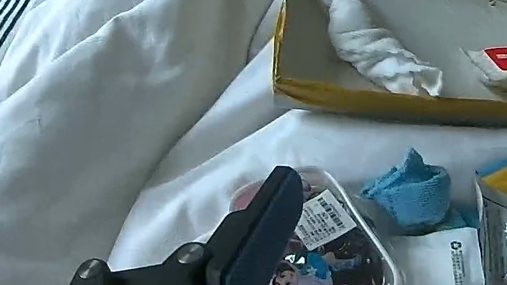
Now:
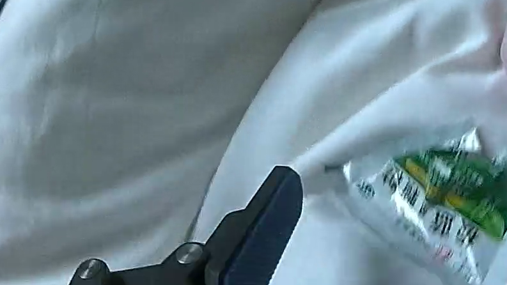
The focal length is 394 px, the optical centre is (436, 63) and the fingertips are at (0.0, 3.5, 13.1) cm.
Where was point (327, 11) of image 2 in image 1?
[149, 189]
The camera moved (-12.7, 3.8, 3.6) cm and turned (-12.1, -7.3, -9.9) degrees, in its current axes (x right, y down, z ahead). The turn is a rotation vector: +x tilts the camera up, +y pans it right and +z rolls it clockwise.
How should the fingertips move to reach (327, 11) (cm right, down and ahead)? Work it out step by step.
Same point in image 1: (149, 189)
Lens distortion: too large to triangulate
Depth ≈ 22.2 cm
Right of the camera ≈ -6.4 cm
Down from the camera ≈ -3.0 cm
Offset = (right, down, depth) − fingertips = (-6.4, -3.0, 22.2) − (0.0, 3.5, 13.1) = (-6.4, -6.5, 9.1) cm
Between the fingers? no
